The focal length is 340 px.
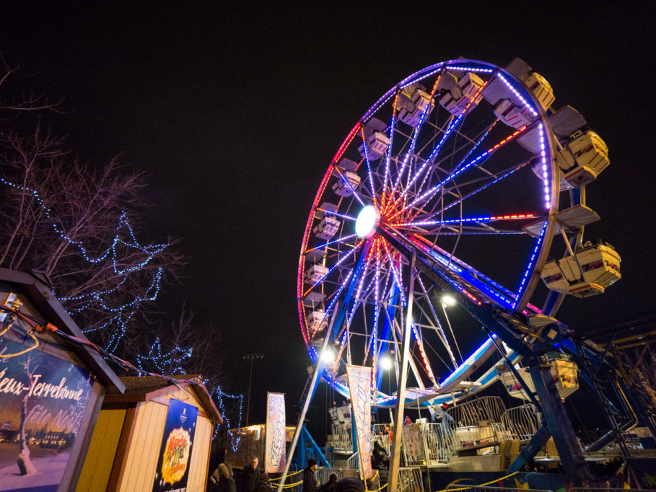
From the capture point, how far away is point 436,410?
13.6 meters

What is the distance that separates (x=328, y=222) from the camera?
53.8ft

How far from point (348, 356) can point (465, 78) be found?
10.7m

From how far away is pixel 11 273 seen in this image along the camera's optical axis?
12.0 ft

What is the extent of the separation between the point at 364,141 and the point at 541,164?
313 inches

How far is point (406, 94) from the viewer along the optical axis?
13.2 metres

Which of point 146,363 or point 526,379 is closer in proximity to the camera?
point 526,379

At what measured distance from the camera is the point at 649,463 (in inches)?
237

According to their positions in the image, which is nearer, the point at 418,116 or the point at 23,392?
the point at 23,392

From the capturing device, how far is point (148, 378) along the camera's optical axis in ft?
28.2

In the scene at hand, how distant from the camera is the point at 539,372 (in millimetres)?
7137

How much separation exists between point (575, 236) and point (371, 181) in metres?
7.58

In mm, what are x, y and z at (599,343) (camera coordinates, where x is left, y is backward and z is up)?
(-8509, -10790, -3040)

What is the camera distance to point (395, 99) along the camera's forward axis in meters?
13.7

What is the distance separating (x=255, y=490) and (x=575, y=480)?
699cm

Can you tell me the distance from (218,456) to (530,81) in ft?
54.0

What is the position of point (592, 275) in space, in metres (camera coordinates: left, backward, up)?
(-5.60, -7.30, -0.62)

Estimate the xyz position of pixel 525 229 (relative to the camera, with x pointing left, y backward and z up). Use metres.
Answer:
(-4.84, -8.41, 0.42)

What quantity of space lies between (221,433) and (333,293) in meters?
18.9

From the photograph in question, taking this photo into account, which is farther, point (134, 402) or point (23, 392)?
point (134, 402)

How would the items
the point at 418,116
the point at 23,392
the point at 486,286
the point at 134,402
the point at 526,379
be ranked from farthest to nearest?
1. the point at 418,116
2. the point at 526,379
3. the point at 486,286
4. the point at 134,402
5. the point at 23,392

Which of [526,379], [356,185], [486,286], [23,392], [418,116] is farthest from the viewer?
[356,185]

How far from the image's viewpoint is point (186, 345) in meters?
22.2
